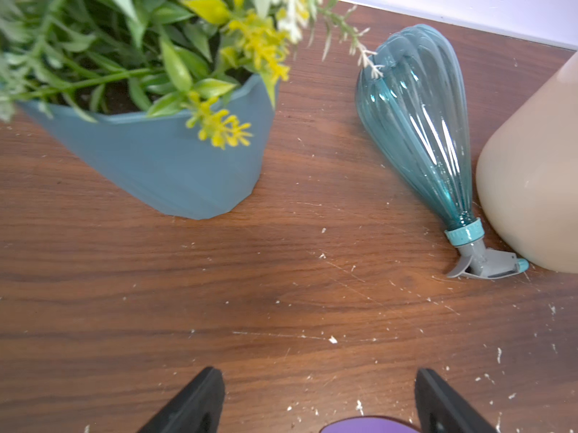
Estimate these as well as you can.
Aligning the fingers with the plant, as seen in the wrist camera, takes a vertical move of 0.102 m up.
Along the tool axis, the plant sits beyond the tool tip by 0.034 m.
The plant is positioned to the gripper's left.
